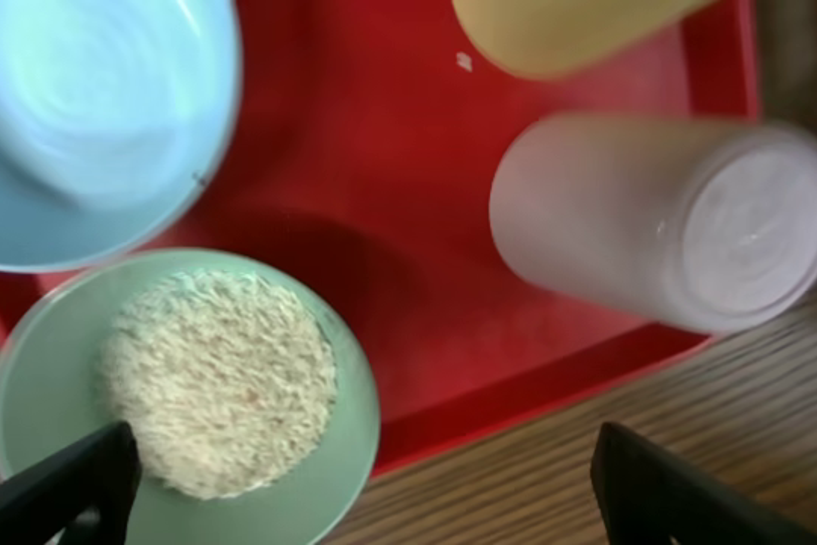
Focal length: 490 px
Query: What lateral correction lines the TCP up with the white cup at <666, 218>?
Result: From here, 7.4 centimeters to the right.
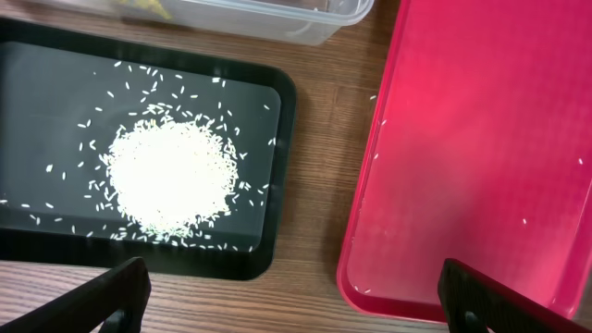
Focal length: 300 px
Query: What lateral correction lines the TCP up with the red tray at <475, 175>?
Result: From here, 19.7 centimeters to the right.
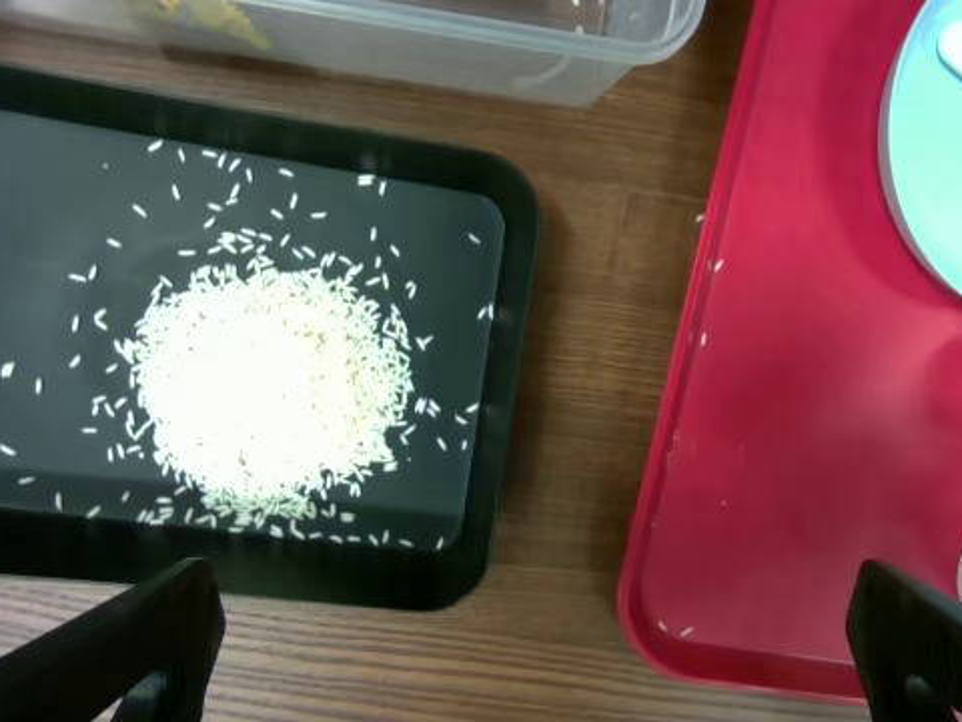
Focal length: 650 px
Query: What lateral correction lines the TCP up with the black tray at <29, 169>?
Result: From here, 20.8 centimeters to the left.
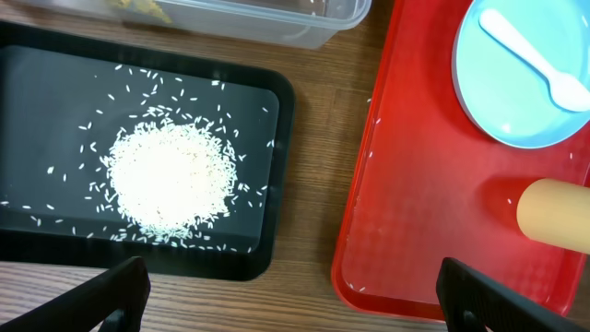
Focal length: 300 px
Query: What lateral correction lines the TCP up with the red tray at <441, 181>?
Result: From here, 15.9 centimeters to the right.
